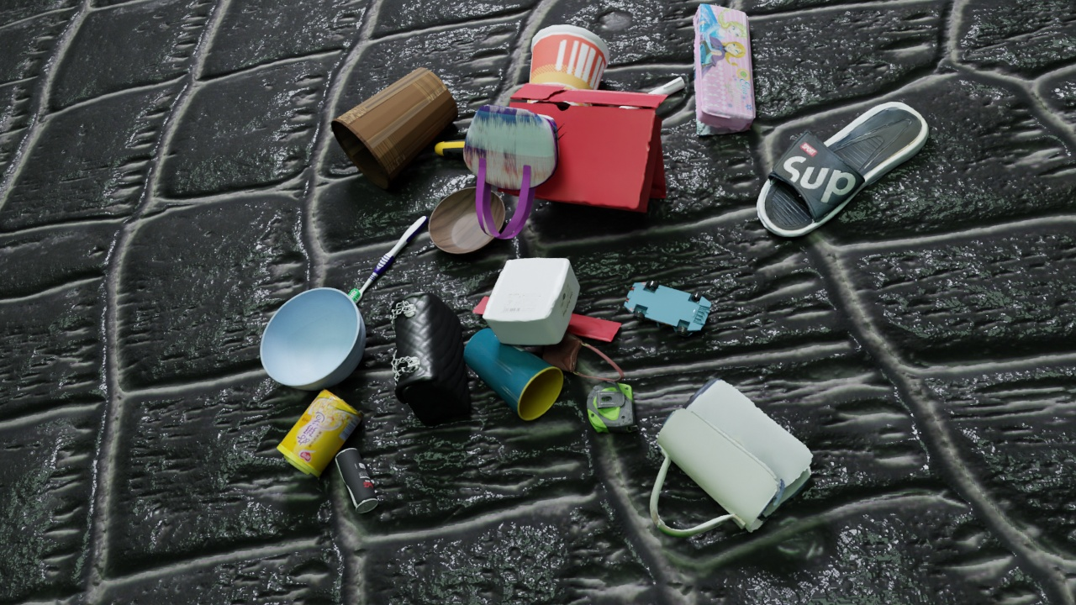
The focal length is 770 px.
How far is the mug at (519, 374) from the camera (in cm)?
99.3
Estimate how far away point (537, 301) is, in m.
0.939
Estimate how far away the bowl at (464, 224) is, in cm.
115.1
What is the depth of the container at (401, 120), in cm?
123.5
